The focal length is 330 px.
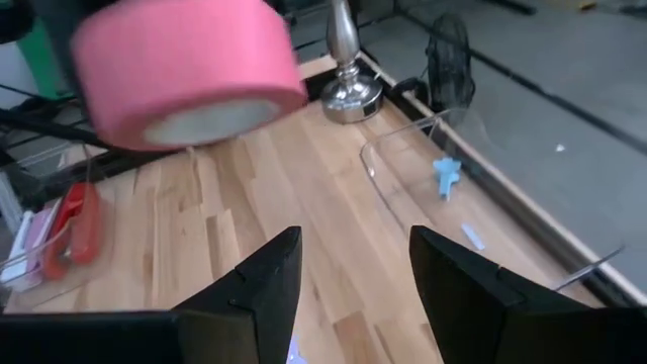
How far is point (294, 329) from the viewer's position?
390 mm

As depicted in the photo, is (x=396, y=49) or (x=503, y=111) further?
(x=396, y=49)

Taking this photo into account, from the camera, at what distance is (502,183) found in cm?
46.6

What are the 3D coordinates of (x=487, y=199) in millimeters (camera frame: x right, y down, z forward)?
(226, 25, 466)

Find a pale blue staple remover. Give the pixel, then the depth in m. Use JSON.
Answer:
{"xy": [445, 172], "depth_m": 0.459}

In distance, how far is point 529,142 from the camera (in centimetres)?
167.9

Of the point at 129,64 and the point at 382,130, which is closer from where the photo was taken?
the point at 129,64

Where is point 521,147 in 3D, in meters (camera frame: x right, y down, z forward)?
(0.982, -0.179, 1.665)

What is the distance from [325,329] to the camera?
384mm

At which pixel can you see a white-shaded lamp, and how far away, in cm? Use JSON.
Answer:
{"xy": [349, 87], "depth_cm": 65.0}

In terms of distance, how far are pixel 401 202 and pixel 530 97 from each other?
6.187 ft

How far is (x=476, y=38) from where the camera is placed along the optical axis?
2.55 metres

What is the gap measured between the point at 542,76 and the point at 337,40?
2033mm

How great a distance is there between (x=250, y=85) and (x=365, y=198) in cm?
43.8

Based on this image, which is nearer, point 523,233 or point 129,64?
point 129,64

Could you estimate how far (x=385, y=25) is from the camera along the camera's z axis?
303.3cm

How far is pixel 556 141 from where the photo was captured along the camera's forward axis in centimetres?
165.3

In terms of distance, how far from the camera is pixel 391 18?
3134 millimetres

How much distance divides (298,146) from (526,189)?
38.7 cm
